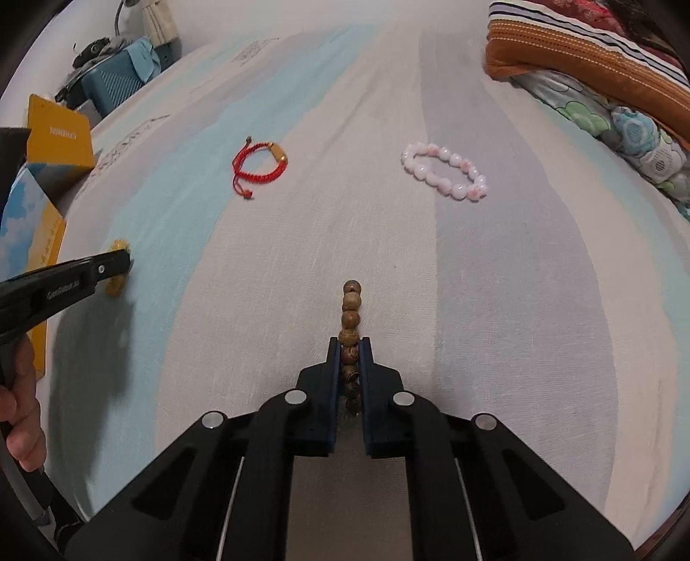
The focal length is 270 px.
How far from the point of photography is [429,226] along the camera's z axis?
0.17 metres

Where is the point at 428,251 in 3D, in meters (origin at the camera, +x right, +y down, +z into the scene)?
(0.047, -0.018, 0.159)

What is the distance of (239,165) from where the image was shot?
0.710ft

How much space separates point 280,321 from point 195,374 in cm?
5.9

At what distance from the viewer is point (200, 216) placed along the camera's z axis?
0.18 meters

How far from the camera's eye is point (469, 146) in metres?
0.24

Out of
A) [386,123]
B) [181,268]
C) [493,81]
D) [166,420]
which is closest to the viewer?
[166,420]

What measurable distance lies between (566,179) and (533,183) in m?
0.08

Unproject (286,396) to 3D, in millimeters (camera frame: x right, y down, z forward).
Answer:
(-20, 35, 73)

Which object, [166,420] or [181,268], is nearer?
[166,420]

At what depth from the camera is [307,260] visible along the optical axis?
0.16m

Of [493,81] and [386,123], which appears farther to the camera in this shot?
[493,81]

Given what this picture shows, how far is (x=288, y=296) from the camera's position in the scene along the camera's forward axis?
0.470ft

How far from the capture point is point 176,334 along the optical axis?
0.13 m

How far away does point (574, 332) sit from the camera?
0.422 feet

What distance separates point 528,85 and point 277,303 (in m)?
0.77

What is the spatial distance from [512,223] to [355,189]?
4.88 inches
